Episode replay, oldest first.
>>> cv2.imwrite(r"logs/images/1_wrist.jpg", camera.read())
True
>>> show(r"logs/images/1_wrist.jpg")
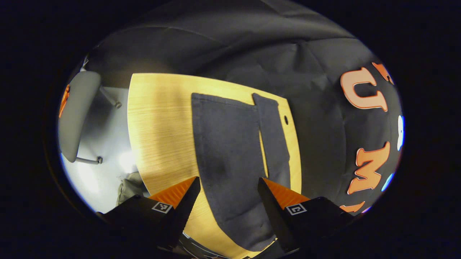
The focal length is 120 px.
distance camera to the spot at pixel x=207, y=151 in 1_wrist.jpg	245 mm.
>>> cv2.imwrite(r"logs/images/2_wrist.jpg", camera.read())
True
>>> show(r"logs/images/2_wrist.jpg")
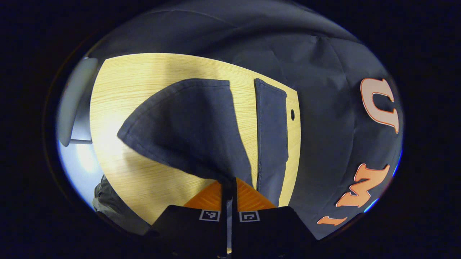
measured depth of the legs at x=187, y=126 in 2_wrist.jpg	183 mm.
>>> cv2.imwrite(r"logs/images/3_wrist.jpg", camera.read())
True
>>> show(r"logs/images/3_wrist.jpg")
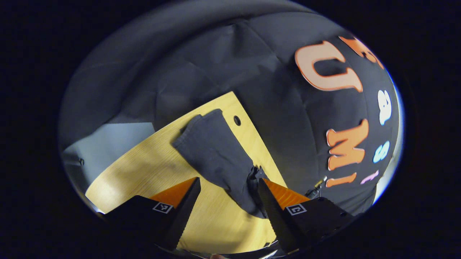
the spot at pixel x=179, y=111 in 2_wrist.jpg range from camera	174 mm.
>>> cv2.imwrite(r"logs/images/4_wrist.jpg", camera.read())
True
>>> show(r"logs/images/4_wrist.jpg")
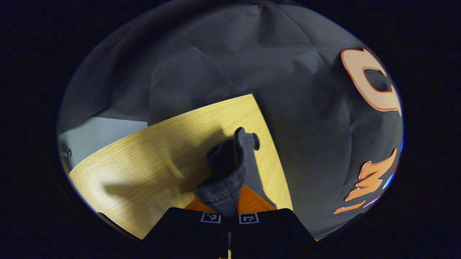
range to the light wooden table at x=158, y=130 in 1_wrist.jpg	183 mm.
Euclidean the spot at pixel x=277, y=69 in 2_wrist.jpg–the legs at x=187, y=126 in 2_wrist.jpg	786 mm.
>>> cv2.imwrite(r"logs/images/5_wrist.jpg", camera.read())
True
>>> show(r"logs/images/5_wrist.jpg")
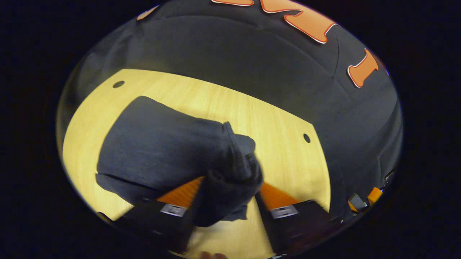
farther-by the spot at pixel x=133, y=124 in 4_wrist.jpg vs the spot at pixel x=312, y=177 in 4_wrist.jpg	256 mm.
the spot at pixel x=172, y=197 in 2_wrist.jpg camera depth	165 mm.
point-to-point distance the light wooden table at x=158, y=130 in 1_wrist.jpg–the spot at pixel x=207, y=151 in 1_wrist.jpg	116 mm.
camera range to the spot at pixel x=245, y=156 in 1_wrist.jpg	324 mm.
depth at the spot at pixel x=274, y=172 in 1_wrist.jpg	419 mm.
